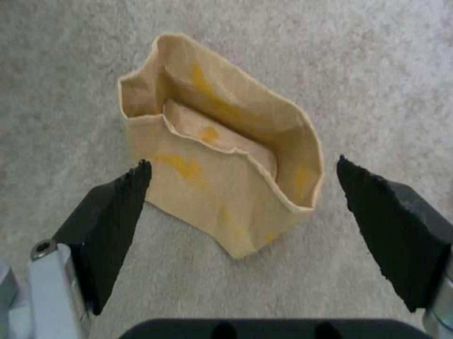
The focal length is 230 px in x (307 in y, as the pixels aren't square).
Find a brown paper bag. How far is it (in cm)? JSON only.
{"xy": [222, 155], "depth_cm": 20.7}
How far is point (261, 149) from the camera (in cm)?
24.5
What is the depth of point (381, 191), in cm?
9.3
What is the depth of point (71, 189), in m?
0.234
